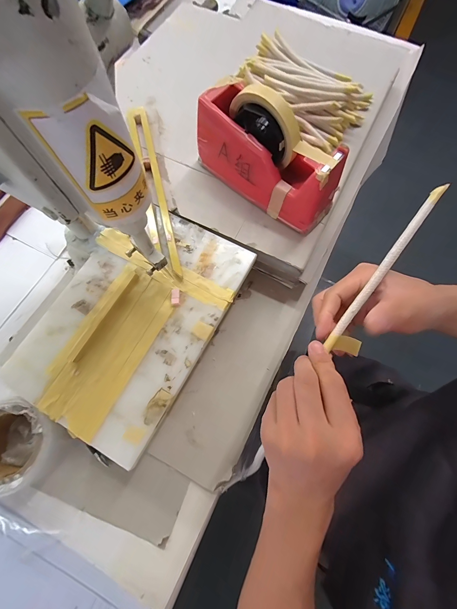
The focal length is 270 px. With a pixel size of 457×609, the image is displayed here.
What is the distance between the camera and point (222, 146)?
1.139 feet

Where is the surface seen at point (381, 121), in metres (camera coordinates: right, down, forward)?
(0.272, -0.326, 0.478)

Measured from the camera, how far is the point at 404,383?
521 mm

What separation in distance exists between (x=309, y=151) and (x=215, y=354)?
28.2cm

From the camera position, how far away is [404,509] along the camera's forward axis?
0.811 ft

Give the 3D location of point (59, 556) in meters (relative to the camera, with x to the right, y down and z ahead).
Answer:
(-0.195, 0.291, 0.310)

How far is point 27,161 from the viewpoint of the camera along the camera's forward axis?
0.149 m

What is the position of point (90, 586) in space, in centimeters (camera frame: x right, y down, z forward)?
(-15.5, 31.8, 30.2)

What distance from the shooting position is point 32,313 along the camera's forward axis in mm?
402

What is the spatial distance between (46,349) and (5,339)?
0.428 feet

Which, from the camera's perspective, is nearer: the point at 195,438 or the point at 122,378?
the point at 122,378

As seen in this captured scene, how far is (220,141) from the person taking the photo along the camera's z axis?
34.5cm

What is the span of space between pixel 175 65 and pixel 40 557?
760mm

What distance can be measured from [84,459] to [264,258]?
13.72 inches

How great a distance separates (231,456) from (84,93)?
1.232 feet

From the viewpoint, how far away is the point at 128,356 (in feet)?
1.071

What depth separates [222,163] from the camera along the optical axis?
36.5 cm

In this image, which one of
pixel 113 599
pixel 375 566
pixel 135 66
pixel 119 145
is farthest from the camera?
pixel 135 66

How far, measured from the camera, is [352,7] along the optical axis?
3.590 feet

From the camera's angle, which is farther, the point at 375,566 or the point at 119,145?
the point at 375,566

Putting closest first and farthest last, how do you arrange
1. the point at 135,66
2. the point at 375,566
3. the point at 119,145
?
the point at 119,145 → the point at 375,566 → the point at 135,66

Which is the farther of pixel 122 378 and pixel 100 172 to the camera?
pixel 122 378

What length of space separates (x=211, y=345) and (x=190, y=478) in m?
0.170
